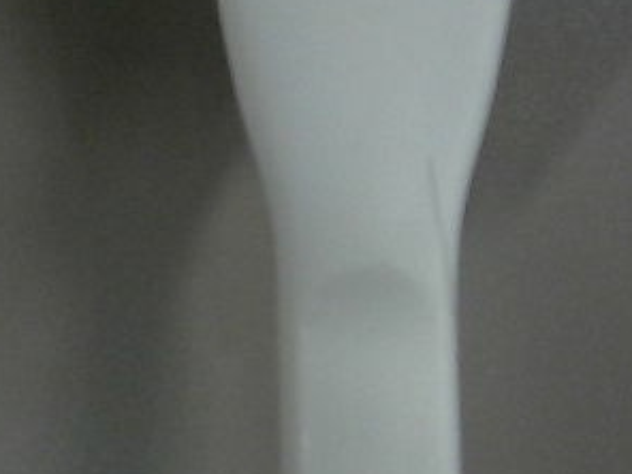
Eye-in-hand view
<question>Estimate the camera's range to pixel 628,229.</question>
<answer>20.8 cm.</answer>
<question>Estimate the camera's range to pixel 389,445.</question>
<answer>12.0 cm.</answer>
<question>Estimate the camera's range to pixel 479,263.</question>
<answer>20.9 cm.</answer>
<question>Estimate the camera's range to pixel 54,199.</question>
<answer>20.1 cm.</answer>
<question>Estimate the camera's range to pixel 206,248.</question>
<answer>20.5 cm.</answer>
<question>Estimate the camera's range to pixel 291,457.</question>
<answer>12.2 cm.</answer>
